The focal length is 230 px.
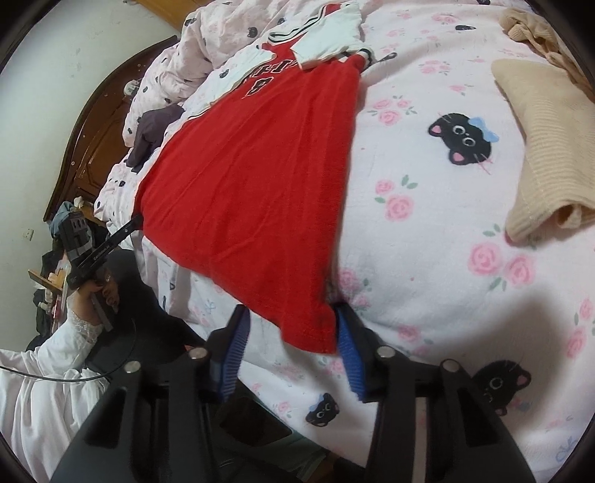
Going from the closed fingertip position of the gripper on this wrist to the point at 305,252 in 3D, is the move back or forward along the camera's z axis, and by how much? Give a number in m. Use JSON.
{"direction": "back", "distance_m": 0.019}

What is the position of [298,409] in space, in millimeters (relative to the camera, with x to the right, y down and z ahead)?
(5, 134, 156)

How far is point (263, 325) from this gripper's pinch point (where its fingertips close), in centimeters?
3.5

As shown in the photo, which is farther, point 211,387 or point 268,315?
point 268,315

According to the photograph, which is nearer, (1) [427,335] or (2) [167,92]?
(1) [427,335]

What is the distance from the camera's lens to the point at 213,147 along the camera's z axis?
210mm

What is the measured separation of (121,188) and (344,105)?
0.760m

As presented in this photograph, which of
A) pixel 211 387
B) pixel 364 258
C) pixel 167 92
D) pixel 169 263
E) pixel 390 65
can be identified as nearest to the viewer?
pixel 211 387

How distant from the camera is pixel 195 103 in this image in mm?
447

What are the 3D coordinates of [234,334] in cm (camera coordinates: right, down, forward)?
(-2.5, 3.7, 9.2)

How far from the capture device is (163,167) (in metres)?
0.274

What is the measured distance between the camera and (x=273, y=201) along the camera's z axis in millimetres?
135

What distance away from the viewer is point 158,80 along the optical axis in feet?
1.941

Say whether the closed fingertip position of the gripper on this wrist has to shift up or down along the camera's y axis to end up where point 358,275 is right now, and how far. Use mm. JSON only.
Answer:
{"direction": "up", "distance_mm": 25}

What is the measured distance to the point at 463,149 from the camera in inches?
2.84

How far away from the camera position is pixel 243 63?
0.378 meters

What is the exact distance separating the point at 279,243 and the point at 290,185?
3.3 centimetres

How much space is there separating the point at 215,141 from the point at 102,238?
1199 mm

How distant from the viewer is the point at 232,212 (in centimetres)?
15.6

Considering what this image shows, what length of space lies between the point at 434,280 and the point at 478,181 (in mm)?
45

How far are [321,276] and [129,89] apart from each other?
190.0 centimetres

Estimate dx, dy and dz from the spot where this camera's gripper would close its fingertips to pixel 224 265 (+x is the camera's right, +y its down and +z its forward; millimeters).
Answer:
(-48, -26, 24)

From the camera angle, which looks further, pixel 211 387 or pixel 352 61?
pixel 352 61

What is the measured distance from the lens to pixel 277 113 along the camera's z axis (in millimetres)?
171

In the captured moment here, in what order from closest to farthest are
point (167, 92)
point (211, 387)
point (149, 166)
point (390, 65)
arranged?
1. point (211, 387)
2. point (390, 65)
3. point (149, 166)
4. point (167, 92)

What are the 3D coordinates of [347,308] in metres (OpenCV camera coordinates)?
(0.026, 0.028, 0.101)

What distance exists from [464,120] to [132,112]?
1202 millimetres
